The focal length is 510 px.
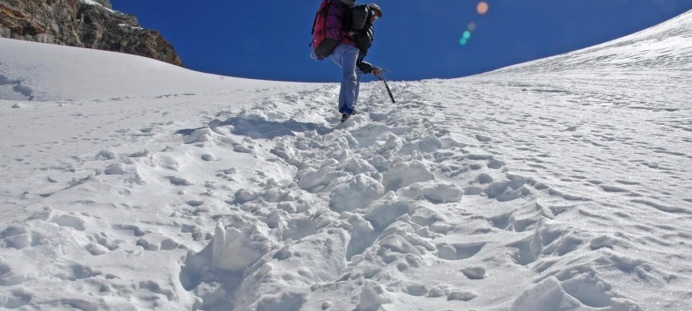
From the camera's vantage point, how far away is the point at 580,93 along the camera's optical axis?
28.1ft

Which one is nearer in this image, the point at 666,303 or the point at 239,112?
the point at 666,303

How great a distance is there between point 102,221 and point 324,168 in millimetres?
1915

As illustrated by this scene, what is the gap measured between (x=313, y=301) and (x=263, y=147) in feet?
10.3

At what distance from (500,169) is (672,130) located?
2.32 meters

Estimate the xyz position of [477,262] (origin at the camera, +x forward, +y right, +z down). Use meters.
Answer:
(2.52, 0.65, 0.53)

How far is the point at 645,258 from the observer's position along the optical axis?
215 centimetres

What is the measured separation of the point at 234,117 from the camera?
20.8ft

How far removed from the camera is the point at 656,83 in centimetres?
911

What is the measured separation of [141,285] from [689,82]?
31.9 ft

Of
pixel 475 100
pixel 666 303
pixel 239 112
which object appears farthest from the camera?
pixel 475 100

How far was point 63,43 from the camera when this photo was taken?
5385cm

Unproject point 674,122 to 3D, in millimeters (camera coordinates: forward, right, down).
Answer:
(5335, 3472, -348)

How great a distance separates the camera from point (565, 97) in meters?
8.15

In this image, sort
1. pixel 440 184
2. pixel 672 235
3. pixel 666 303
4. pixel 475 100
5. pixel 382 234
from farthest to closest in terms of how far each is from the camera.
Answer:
pixel 475 100, pixel 440 184, pixel 382 234, pixel 672 235, pixel 666 303

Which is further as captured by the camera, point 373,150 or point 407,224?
point 373,150

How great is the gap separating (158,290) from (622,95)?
7.70m

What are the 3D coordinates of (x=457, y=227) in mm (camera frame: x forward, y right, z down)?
(2978, 659, 421)

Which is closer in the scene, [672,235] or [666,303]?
[666,303]

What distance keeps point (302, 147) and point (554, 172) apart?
273cm

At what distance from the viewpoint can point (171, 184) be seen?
3824mm

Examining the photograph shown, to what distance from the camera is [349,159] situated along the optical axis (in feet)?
15.4

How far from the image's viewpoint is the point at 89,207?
10.2 ft
